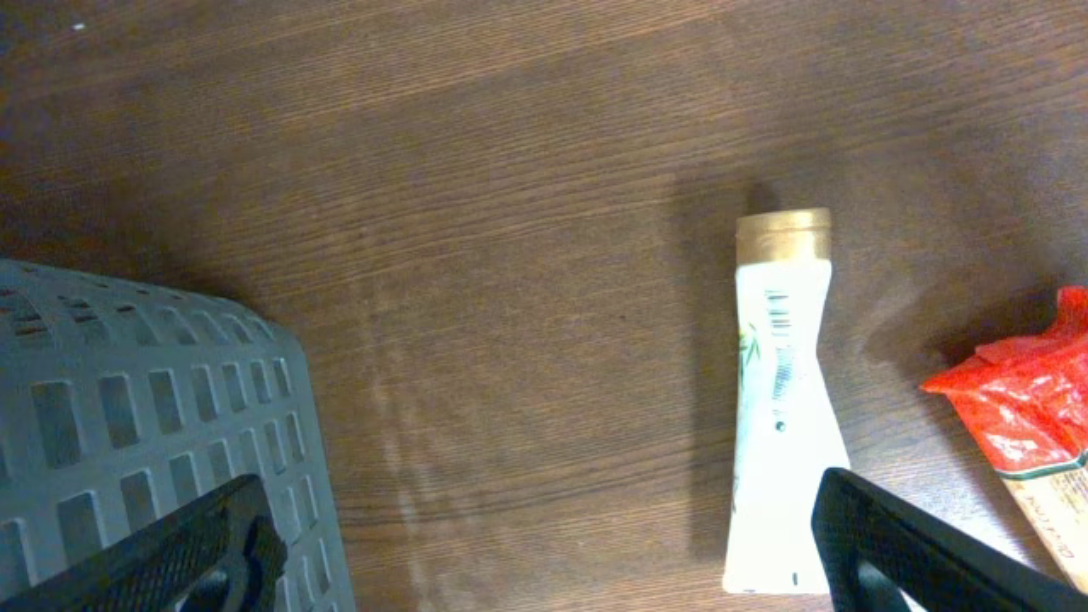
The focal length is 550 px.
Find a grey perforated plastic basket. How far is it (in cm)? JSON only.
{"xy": [157, 396], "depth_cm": 21.4}
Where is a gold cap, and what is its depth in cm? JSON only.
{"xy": [779, 237], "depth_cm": 29.3}
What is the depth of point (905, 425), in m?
0.320
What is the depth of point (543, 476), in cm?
34.5
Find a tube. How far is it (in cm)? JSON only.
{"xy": [791, 444], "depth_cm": 29.6}
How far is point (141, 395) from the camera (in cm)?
20.6
